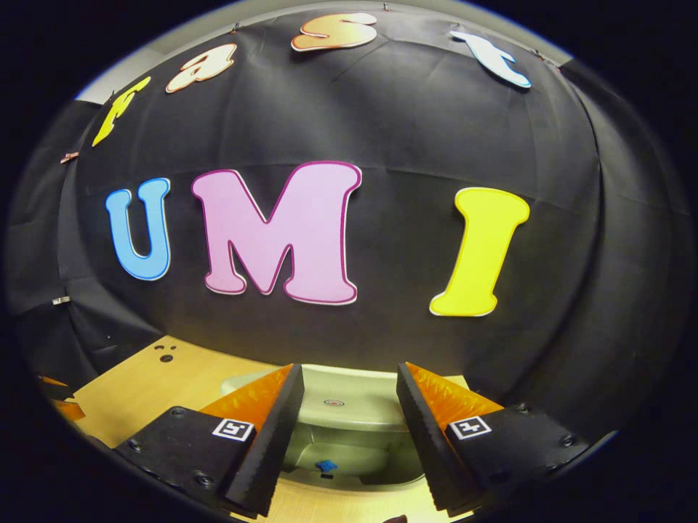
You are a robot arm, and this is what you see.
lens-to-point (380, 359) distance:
50.0 cm.
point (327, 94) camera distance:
32.3 cm.
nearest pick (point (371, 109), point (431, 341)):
Point (371, 109).
